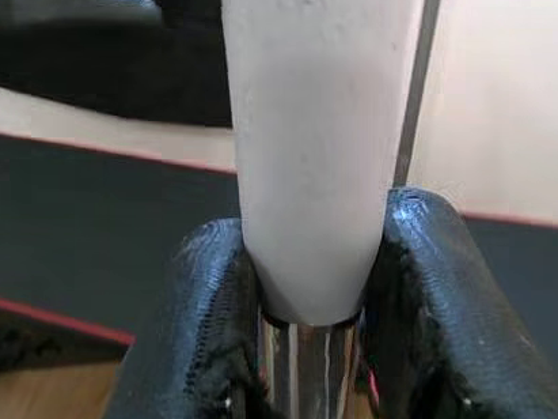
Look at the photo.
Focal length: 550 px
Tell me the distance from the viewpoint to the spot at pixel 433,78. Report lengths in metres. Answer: 0.83 metres.
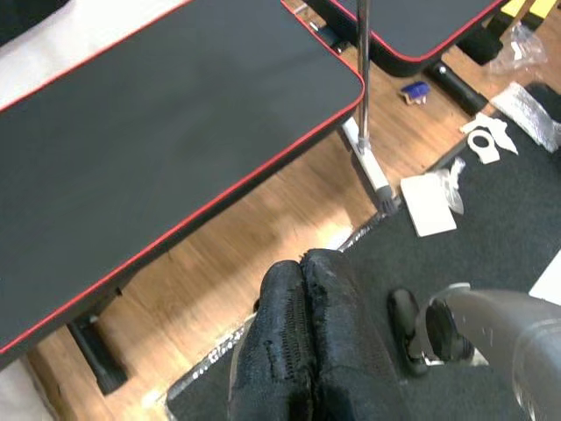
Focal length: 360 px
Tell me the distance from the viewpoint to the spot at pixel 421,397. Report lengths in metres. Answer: 0.73 metres.
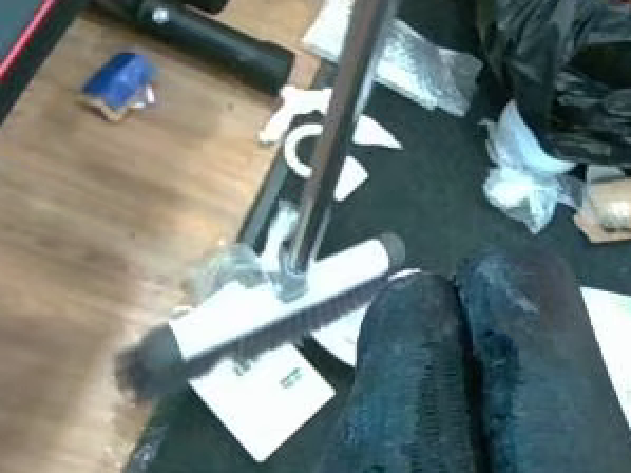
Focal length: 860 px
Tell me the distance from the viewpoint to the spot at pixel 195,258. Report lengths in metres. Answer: 0.85 metres.
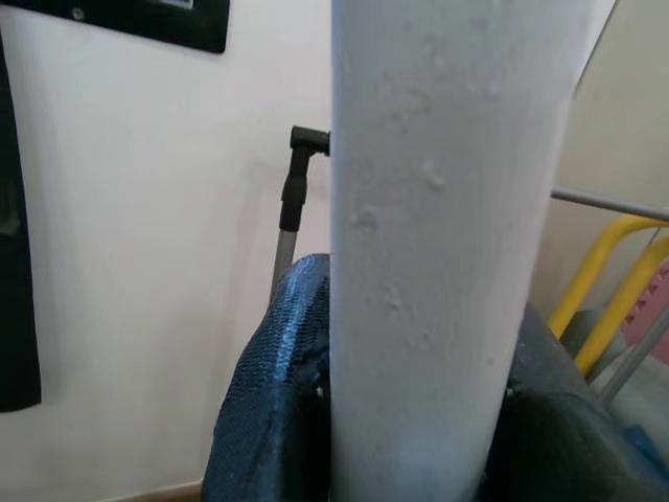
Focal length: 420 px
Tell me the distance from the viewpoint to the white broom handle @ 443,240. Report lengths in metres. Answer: 0.05 metres.
